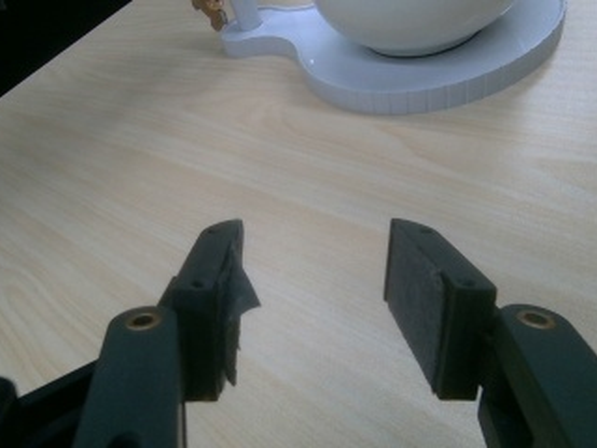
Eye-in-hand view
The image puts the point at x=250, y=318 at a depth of 184 mm.
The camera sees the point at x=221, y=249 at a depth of 87 mm.
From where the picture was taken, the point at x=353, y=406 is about 150 mm away.
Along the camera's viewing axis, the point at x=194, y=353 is 72 mm out.
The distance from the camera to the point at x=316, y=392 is 156 mm.
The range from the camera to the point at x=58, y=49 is 501 mm.
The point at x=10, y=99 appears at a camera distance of 426 mm.
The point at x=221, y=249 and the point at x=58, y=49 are 555 mm apart.
